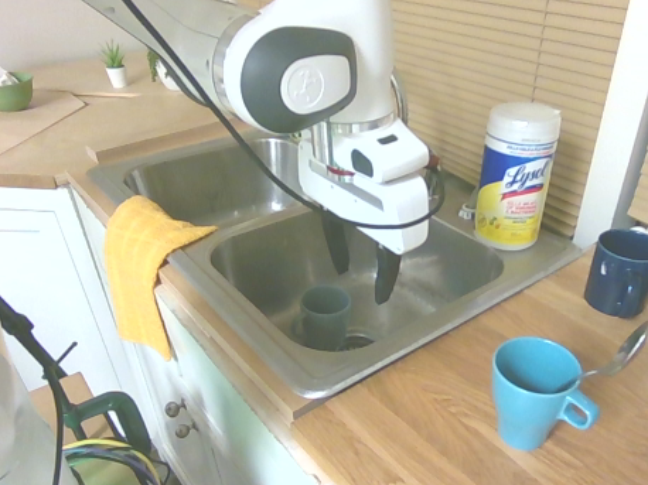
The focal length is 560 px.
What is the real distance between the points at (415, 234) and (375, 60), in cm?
16.5
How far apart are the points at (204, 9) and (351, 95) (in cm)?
15.3
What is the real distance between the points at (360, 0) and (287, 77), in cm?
10.0
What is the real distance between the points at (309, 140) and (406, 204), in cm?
16.3
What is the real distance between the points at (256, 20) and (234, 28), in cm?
2.1
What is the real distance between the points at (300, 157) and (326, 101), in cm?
19.1
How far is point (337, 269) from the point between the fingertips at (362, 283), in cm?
4.2
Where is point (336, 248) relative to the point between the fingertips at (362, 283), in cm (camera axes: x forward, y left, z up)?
-0.1, 3.4, 4.4
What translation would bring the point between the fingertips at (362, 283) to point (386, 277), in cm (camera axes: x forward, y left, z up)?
-6.0, -2.8, 0.4
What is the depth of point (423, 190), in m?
0.55
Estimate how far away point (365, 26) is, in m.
0.48
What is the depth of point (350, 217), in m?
0.62
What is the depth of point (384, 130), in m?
0.54
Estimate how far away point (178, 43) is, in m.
0.49
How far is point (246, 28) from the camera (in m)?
0.44
